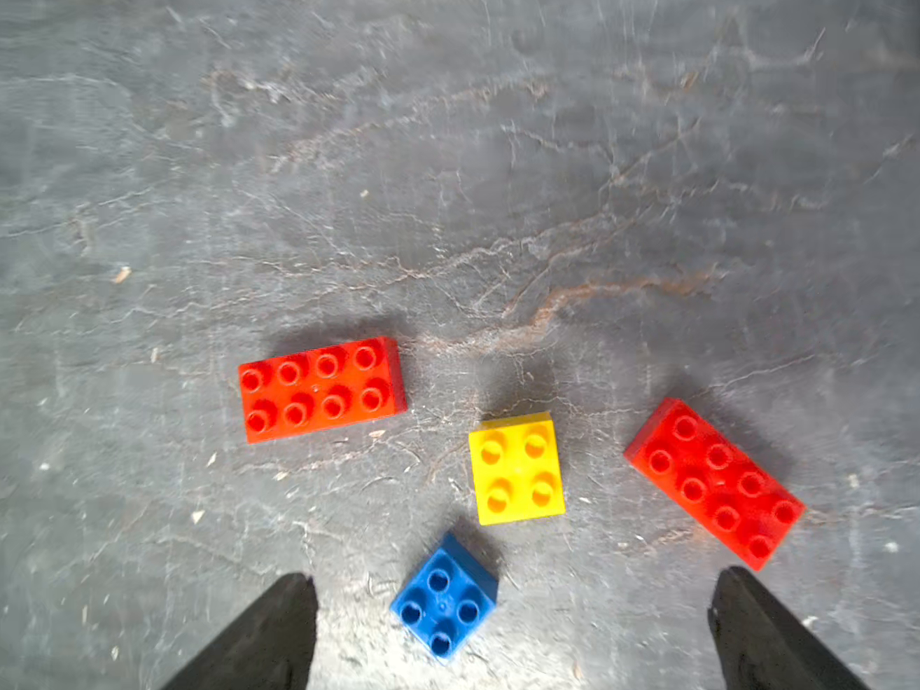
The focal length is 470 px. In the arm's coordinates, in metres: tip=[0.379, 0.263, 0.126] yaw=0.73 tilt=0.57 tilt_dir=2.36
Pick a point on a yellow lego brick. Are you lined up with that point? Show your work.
Yellow lego brick: at (517, 464)
Going straight down, the gripper lands at: (525, 517)
Error right in the image ≈ -0.003 m
Error up in the image ≈ 0.018 m
Image right, in the arm's axes = (cos(yaw), sin(yaw)) = (cos(0.73), sin(0.73)) = (0.745, 0.667)
Image up, in the arm's axes = (-sin(yaw), cos(yaw)) = (-0.667, 0.745)
Move = error right × image right + error up × image up = -0.003 × (0.745, 0.667) + 0.018 × (-0.667, 0.745) = (-0.014, 0.011) m
Target = tip + move = (0.379, 0.263) + (-0.014, 0.011) = (0.365, 0.274) m
Length of the move = √((-0.014)² + 0.011²) = 0.018 m
Lined up (within 0.02 m)? 0.018 < 0.02, so yes
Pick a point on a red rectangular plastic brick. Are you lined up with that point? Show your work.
Red rectangular plastic brick: at (694, 464)
Going straight down, the gripper lands at: (525, 517)
Error right in the image ≈ 0.068 m
Error up in the image ≈ 0.016 m
Image right, in the arm's axes = (cos(yaw), sin(yaw)) = (cos(0.73), sin(0.73)) = (0.745, 0.667)
Image up, in the arm's axes = (-sin(yaw), cos(yaw)) = (-0.667, 0.745)
Move = error right × image right + error up × image up = 0.068 × (0.745, 0.667) + 0.016 × (-0.667, 0.745) = (0.040, 0.057) m
Target = tip + move = (0.379, 0.263) + (0.040, 0.057) = (0.419, 0.320) m
Length of the move = √(0.040² + 0.057²) = 0.070 m
Lined up (within 0.02 m)? 0.070 ≥ 0.02, so no
